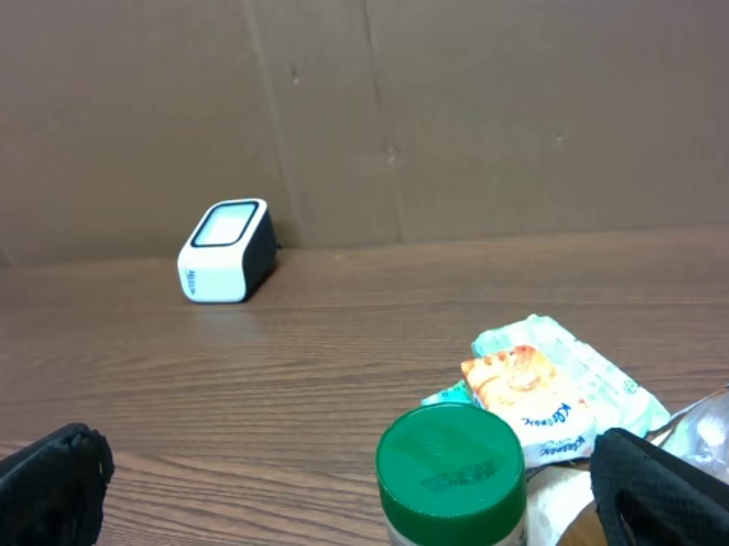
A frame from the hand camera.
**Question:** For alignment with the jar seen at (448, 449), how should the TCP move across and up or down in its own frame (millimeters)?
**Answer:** right: 40, down: 93

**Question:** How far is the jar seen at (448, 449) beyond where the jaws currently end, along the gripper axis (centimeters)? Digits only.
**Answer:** 9.5

